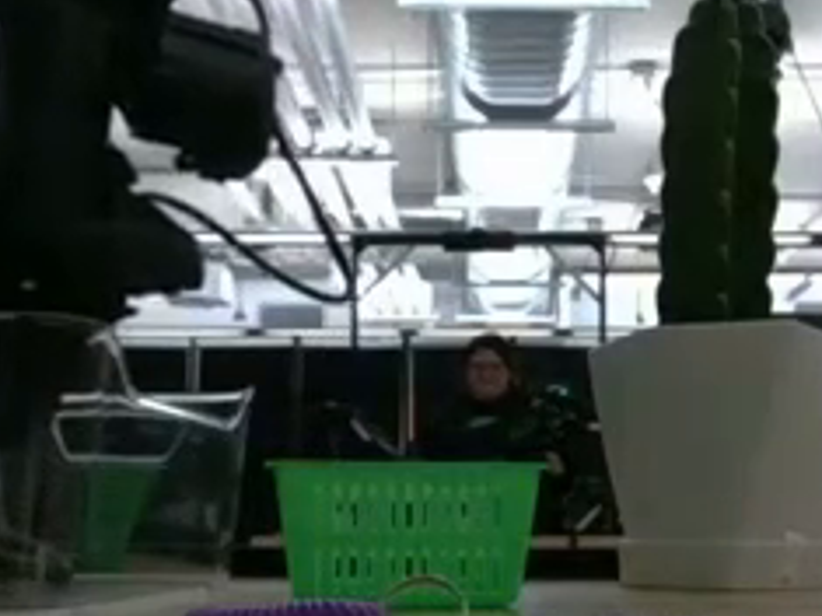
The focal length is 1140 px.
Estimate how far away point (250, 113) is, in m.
0.57
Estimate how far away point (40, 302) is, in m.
0.51
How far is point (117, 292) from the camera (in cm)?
52.8
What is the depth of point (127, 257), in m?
0.48
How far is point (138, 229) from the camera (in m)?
0.48
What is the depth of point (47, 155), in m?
0.52
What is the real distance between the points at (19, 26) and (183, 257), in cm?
13.7
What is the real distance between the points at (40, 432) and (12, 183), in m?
0.11
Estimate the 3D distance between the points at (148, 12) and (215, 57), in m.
0.04
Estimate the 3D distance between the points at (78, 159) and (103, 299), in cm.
6.8
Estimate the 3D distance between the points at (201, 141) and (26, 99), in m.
0.09
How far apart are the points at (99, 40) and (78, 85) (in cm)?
2.6
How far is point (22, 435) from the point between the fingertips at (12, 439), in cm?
1.8
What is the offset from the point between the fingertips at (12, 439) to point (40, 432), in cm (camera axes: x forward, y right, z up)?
-0.7, 1.6, 0.4
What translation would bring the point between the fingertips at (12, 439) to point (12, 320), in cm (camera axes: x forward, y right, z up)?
-3.3, 1.4, 5.4
